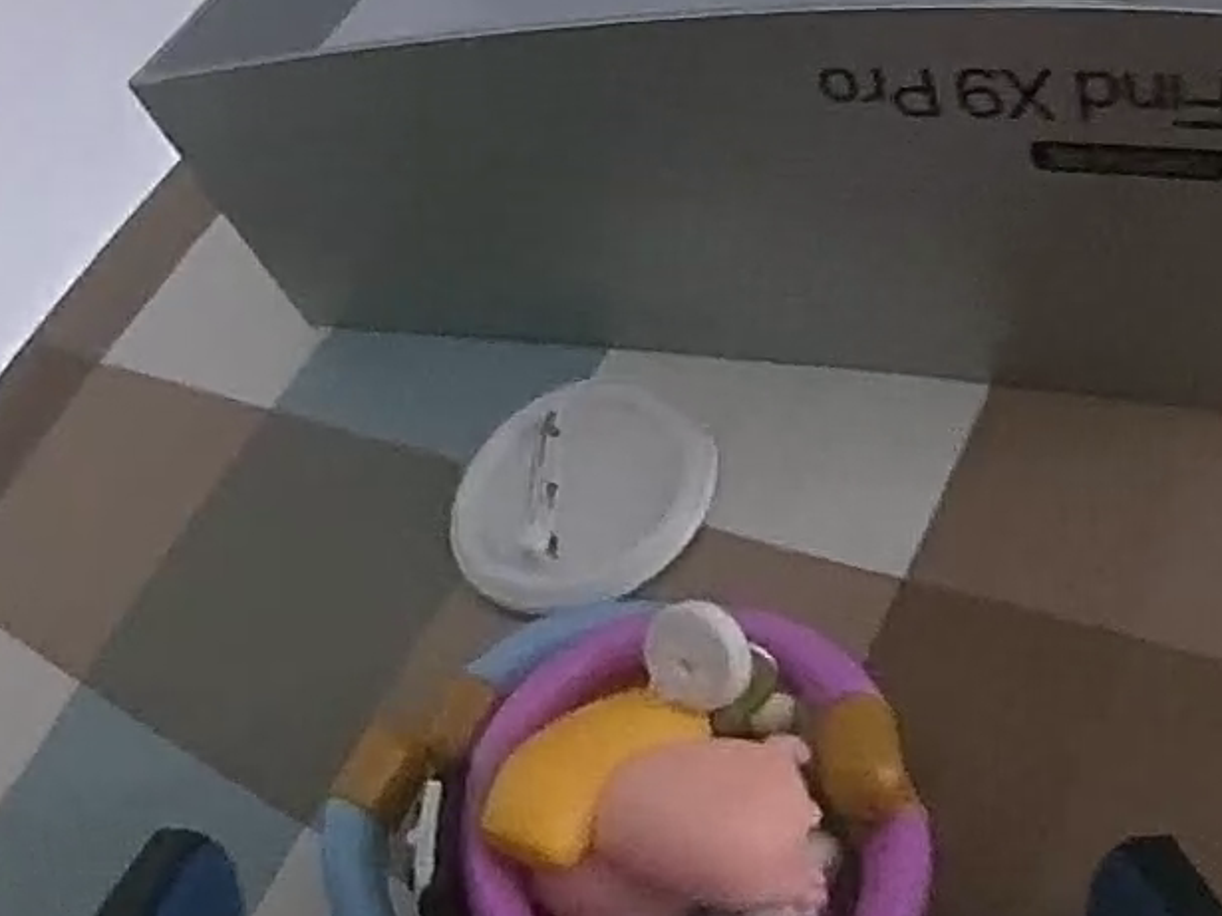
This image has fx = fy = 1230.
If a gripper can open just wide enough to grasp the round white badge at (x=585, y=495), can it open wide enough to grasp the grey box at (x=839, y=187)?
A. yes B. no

B.

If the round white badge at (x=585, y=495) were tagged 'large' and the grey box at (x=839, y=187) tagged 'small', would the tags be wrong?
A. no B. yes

B.

